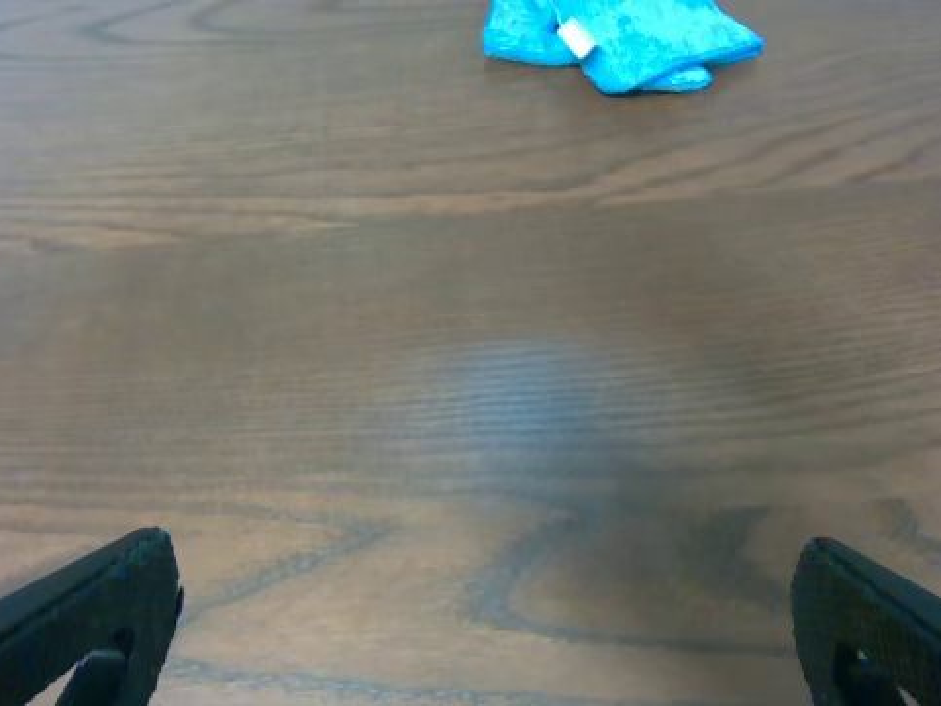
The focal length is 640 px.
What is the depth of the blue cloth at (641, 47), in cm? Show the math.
True size ≈ 18.3 cm
Edges: (483, 47), (761, 47)
Size in the image = 761 - 483 = 278 px
Depth = focal length * true size / size in the image = 640 * 18.3 / 278 = 42.1 cm
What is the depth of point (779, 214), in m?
0.351
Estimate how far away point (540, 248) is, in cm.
35.4
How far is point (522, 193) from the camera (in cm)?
37.7
